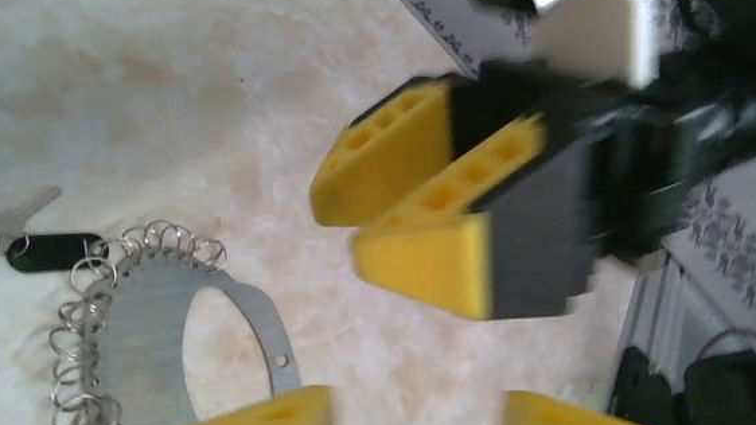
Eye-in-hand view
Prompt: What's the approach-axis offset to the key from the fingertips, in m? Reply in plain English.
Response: 0.183 m along the approach axis.

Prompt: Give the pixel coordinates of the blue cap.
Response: I don't see the blue cap anywhere in the frame.

